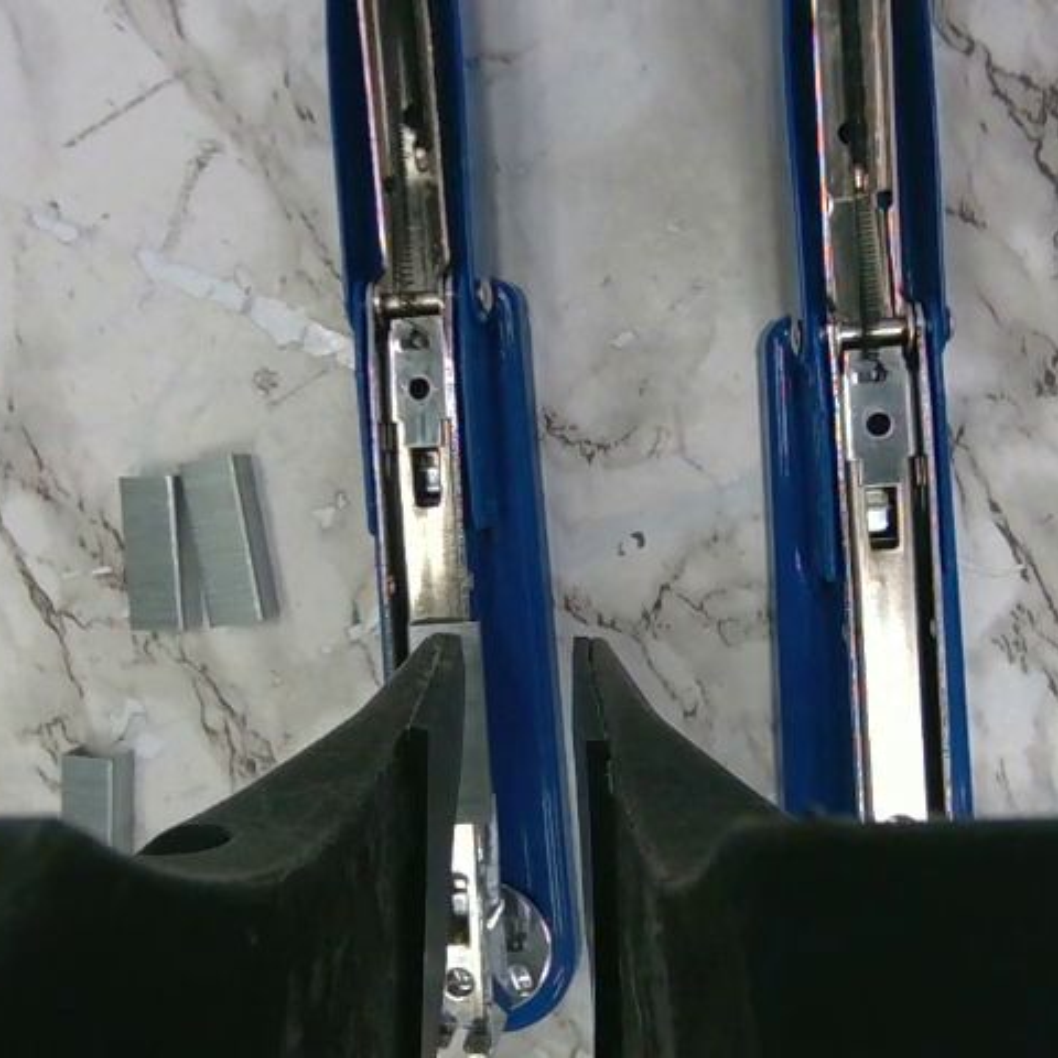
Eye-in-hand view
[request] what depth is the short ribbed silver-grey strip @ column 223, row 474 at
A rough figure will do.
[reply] 0.20 m
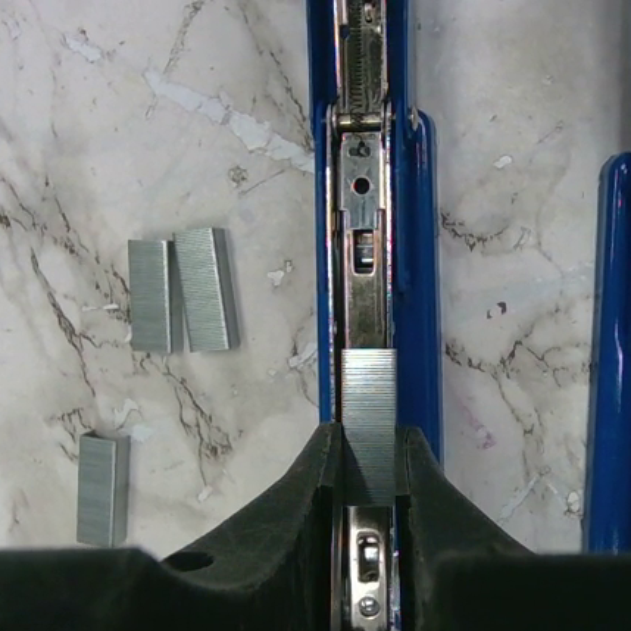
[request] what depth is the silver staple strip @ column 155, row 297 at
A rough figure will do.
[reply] 0.18 m
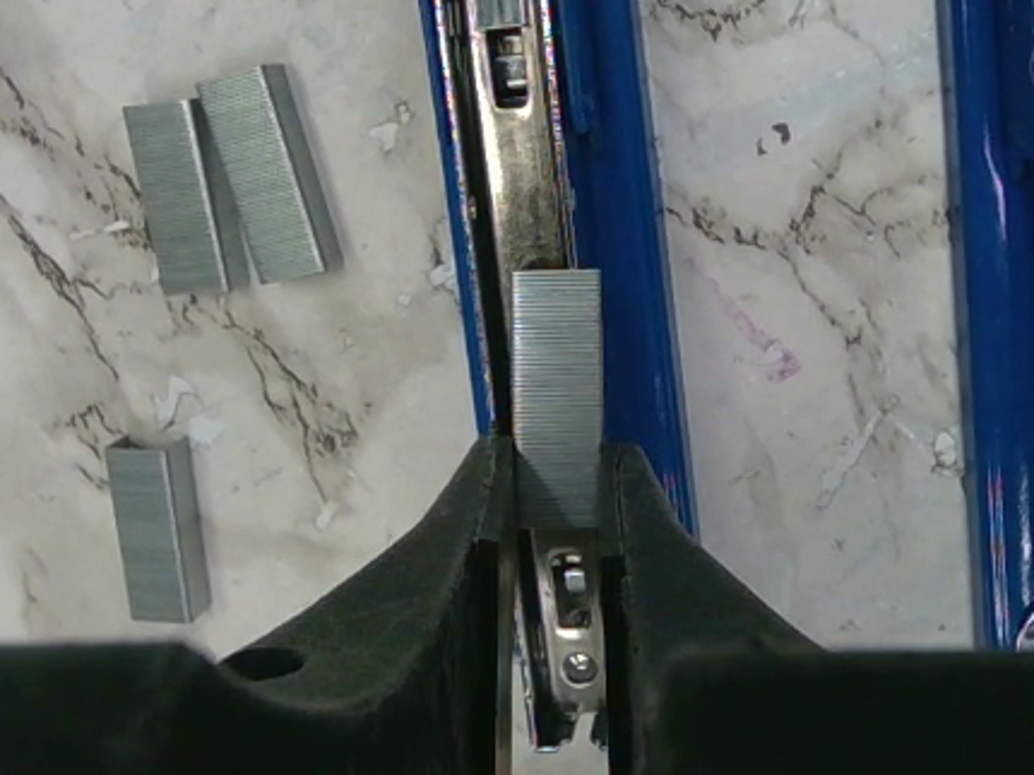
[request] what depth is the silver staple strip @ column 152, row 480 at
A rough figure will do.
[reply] 0.19 m
